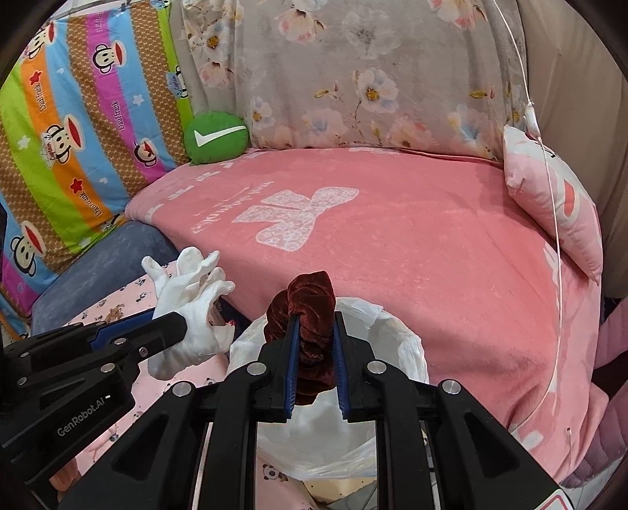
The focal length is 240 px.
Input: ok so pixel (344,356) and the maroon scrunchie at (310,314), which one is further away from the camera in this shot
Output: the maroon scrunchie at (310,314)
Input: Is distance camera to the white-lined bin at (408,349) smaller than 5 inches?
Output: no
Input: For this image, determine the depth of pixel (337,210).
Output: 19.9 inches
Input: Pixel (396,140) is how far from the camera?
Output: 30.5 inches
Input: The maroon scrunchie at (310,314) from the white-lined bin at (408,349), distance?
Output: 8.2 inches
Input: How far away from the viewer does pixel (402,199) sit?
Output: 19.9 inches
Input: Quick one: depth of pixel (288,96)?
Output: 32.9 inches
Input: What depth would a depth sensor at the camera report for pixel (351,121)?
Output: 31.7 inches
